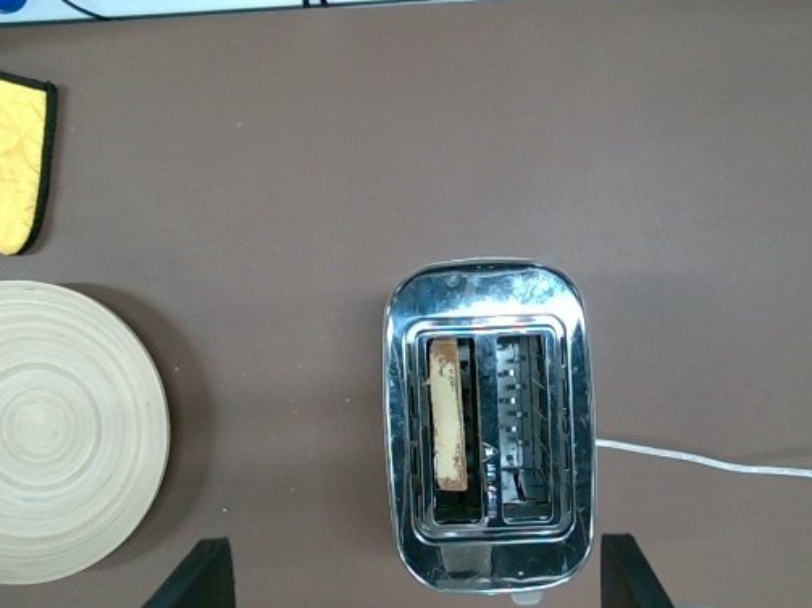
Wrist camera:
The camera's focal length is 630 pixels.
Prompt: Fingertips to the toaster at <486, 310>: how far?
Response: About 300 millimeters.

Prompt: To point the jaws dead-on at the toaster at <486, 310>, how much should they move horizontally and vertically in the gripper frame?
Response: 34 millimeters right, 33 millimeters up.

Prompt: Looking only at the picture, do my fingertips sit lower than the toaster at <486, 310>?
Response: Yes.

